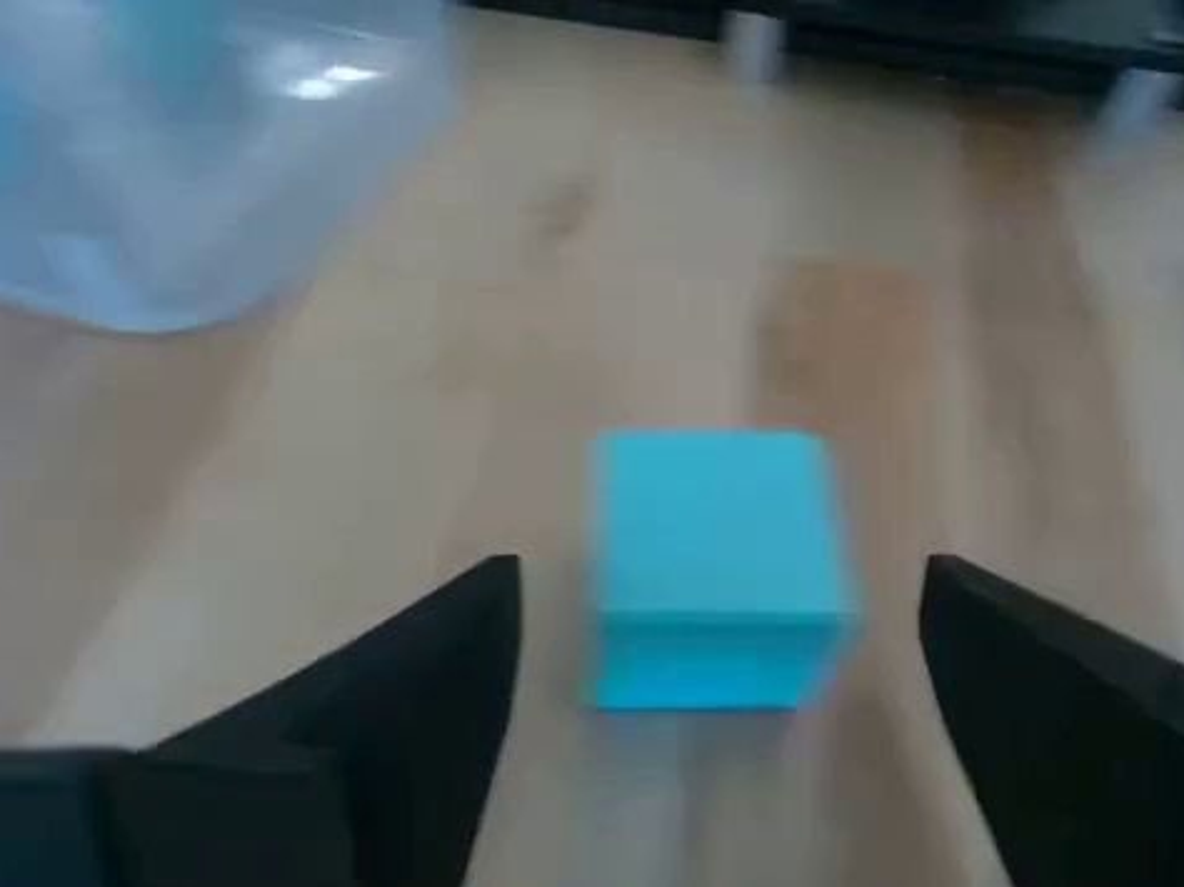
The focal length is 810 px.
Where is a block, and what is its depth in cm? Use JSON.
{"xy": [718, 568], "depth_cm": 9.5}
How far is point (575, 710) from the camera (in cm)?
11.4
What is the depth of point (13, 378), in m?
0.147
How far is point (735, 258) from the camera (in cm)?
17.8
